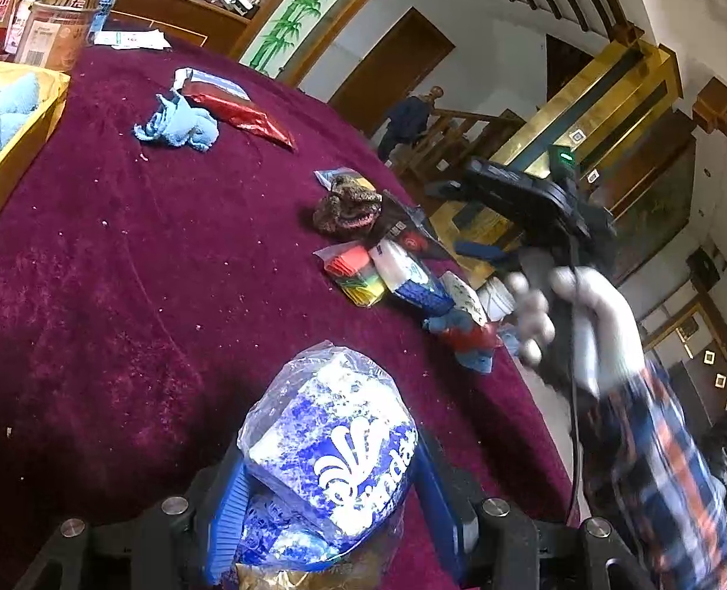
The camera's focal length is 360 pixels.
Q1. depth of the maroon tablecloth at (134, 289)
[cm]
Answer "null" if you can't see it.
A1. 15.1

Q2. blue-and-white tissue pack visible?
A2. yes

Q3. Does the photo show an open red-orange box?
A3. no

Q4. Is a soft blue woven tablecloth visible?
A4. no

